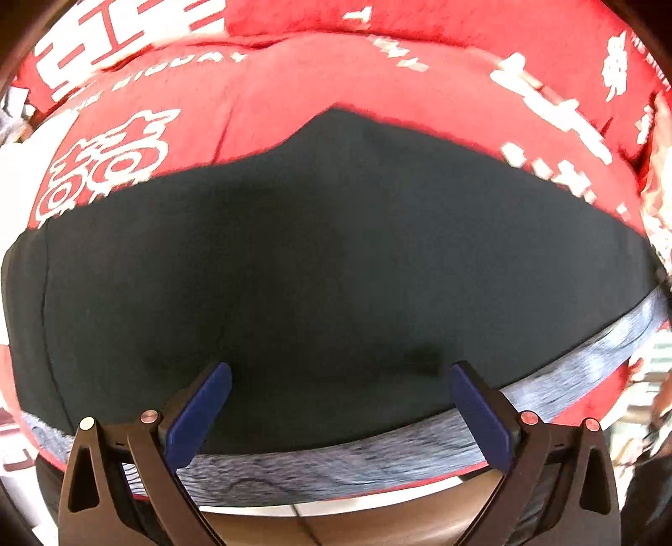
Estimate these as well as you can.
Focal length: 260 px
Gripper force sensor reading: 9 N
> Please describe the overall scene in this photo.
A large black piece of fabric with a heathered grey section along its lower edge fills the centre of the view. It lies over red fabric printed with white designs, and two gripper fingers with blue pads are visible at the bottom. A light brown surface can be seen at the lower edge of the photo.
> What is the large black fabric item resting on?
The black fabric item is resting on red fabric with white markings.
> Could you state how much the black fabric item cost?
The photo does not show the price of the black fabric item, so I cannot tell.
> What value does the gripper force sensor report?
The gripper force sensor reports 9 N.
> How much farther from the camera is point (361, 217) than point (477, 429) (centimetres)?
by 4.1 cm
